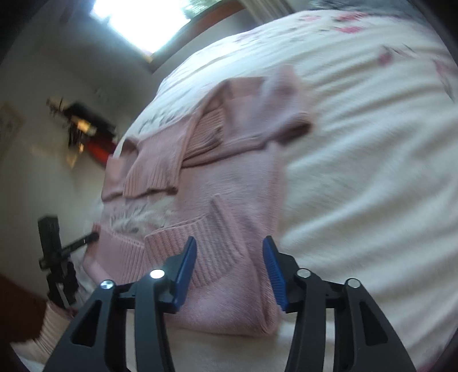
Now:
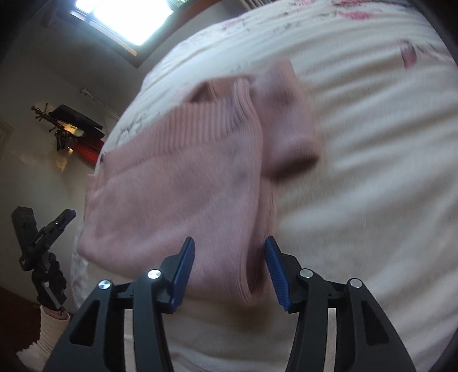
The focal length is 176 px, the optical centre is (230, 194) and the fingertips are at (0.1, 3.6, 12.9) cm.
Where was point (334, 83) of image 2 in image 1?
[326, 81]
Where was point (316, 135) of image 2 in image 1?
[311, 113]
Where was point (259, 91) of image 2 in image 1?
[268, 88]
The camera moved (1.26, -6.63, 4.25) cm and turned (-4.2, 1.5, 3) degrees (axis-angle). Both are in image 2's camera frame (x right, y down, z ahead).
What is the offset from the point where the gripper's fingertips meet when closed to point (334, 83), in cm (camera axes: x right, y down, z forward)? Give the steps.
Same point in image 1: (326, 81)
Lens distortion: too large to triangulate
Depth by eye ≈ 13.9 cm
Right of the camera ≈ 11.4 cm
Down from the camera ≈ -12.2 cm
Offset = (right, down, depth) - fingertips = (11.4, -12.2, 13.9) - (0.1, 3.6, 12.9) = (11.3, -15.8, 1.0) cm
Between the fingers? no
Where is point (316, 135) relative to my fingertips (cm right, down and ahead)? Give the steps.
Same point in image 1: (311, 113)
Lens distortion: too large to triangulate
Depth by eye ≈ 13.9 cm
Right of the camera ≈ 7.8 cm
Down from the camera ≈ -5.3 cm
Offset = (right, down, depth) - fingertips = (7.8, -5.3, 13.9) - (0.1, 3.6, 12.9) = (7.7, -8.9, 1.0) cm
Between the fingers? no
